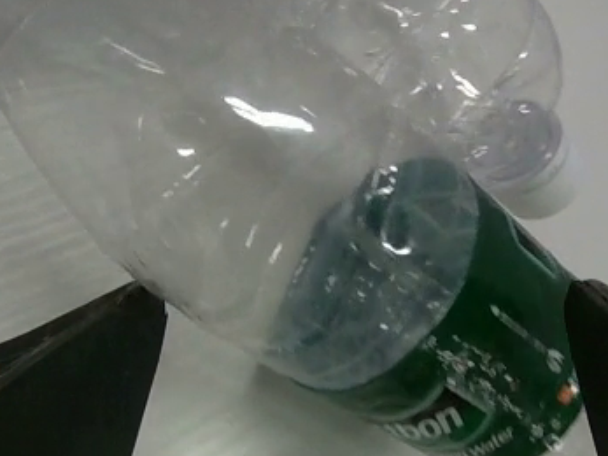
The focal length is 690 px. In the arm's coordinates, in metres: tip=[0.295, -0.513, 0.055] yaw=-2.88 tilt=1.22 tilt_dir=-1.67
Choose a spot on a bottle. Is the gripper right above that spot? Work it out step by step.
Bottle: pixel (451, 304)
Where the gripper would land: (361, 293)
Error right in the picture ≈ 0.006 m
Error up in the picture ≈ -0.004 m
Picture right, in the arm's axes = (cos(yaw), sin(yaw)) = (cos(-2.88), sin(-2.88)) = (-0.966, -0.259)
Picture up, in the arm's axes = (-sin(yaw), cos(yaw)) = (0.259, -0.966)
Move = error right · picture right + error up · picture up = 0.006 · (-0.966, -0.259) + (-0.004) · (0.259, -0.966) = (-0.007, 0.002) m
New position = tip + move = (0.295, -0.513) + (-0.007, 0.002) = (0.288, -0.511) m
Length of the move = √((-0.007)² + 0.002²) = 0.007 m
Lined up (within 0.02 m)? 0.007 < 0.02, so yes
